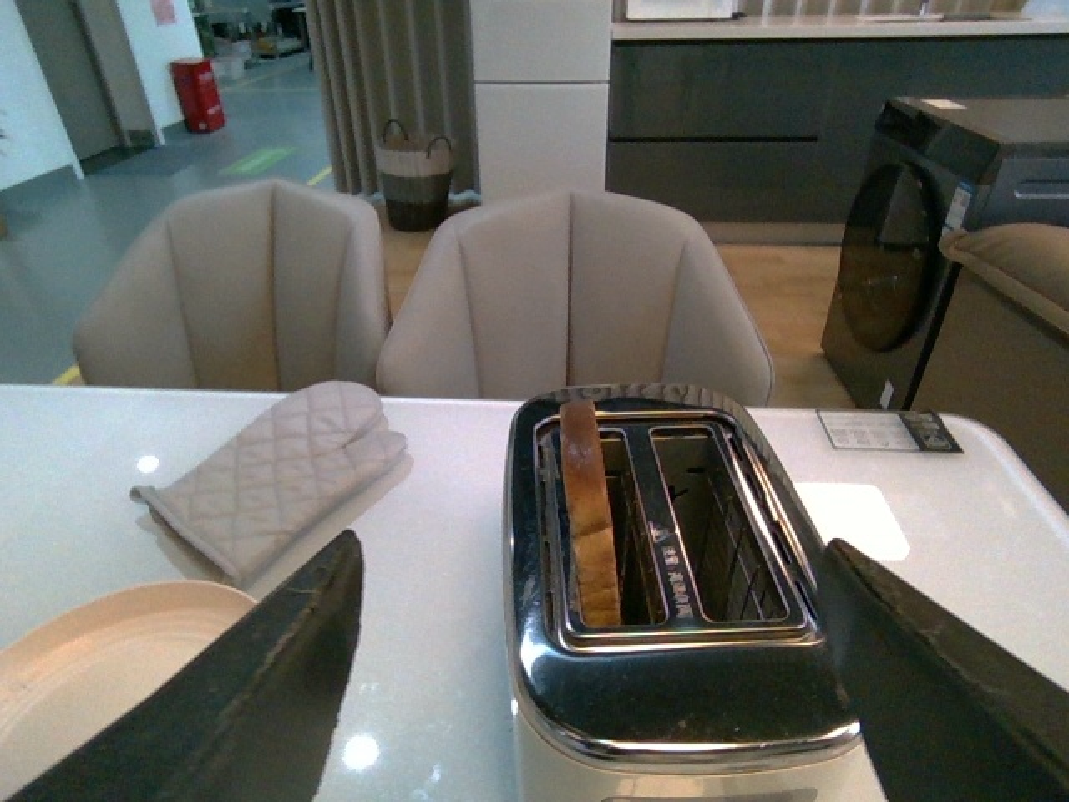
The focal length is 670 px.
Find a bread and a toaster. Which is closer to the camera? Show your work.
Bread: pixel (587, 510), depth ≈ 31.4 cm
Toaster: pixel (675, 660), depth ≈ 26.7 cm
Compare the depths: 26.7 < 31.4
Closer: toaster
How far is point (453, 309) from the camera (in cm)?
87.3
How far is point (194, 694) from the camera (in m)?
0.066
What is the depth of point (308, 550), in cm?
57.9
